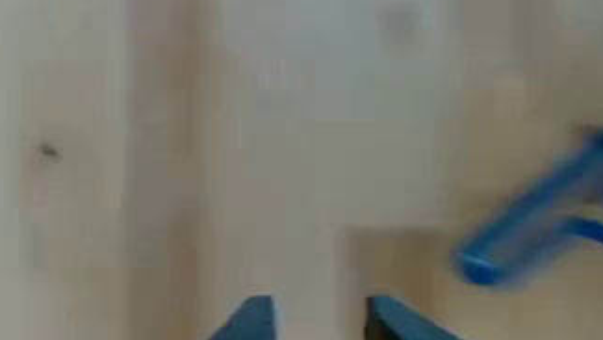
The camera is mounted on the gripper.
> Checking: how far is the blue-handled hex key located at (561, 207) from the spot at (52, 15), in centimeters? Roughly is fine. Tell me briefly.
Approximately 23 cm.
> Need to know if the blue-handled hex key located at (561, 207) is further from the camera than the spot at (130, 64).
yes
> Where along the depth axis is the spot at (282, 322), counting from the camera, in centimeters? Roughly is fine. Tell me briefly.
Roughly 24 cm from the viewpoint.
